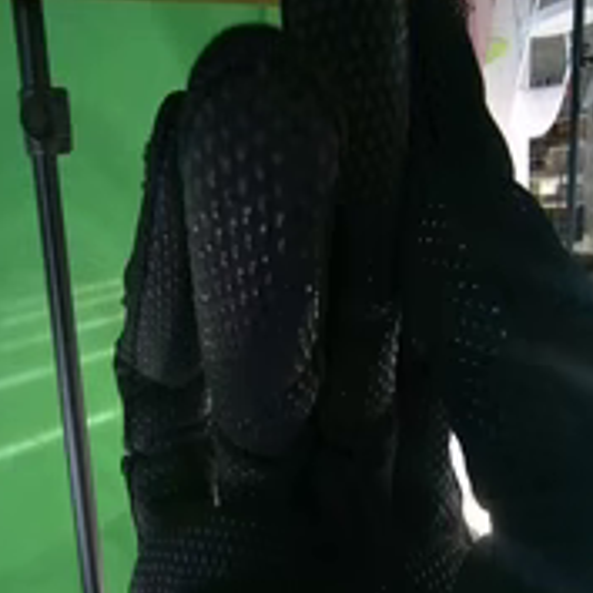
Input: What's the camera's distance to the surface at (28,296) in inches?
Output: 39.8
Input: At what distance from the camera does the surface at (28,279) appear in inches?
Output: 39.7
Input: Along the viewing direction, how far away is the surface at (102,45) in inches?
Output: 40.4
Input: Is it more than 20 in from the camera to the surface at (35,222)? (yes/no)
Output: yes
Input: Now determine: the surface at (115,185) or the surface at (92,497), which is farther from the camera?
Output: surface at (115,185)
Input: The surface at (95,202) is how far from the camera in inches?
Output: 41.5
